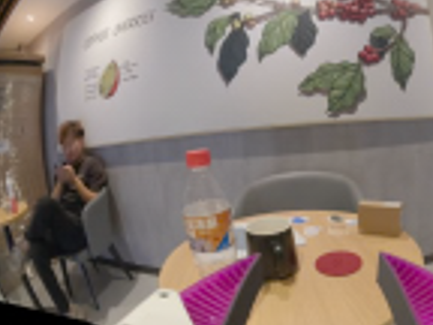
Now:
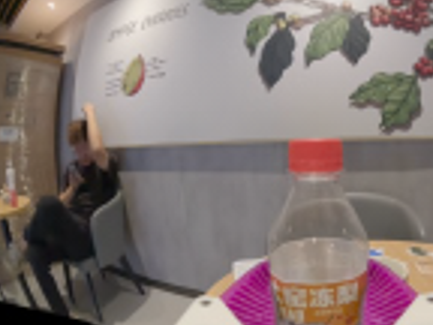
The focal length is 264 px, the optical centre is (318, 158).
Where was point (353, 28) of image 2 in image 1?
[301, 23]
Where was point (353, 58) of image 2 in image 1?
[301, 51]
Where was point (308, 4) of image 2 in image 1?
[260, 4]
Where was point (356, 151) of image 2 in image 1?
[307, 135]
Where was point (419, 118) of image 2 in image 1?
[364, 102]
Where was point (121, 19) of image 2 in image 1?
[95, 27]
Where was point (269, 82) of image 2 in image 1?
[227, 78]
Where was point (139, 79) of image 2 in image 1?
[115, 82]
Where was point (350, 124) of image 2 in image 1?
[300, 111]
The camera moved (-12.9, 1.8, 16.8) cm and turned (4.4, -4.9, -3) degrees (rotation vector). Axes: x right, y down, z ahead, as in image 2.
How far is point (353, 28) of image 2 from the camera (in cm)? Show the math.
Same point in image 1: (301, 23)
Lens distortion: too large to triangulate
Depth ≈ 130.7 cm
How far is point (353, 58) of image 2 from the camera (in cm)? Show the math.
Same point in image 1: (301, 51)
Lens distortion: too large to triangulate
Depth ≈ 131.9 cm
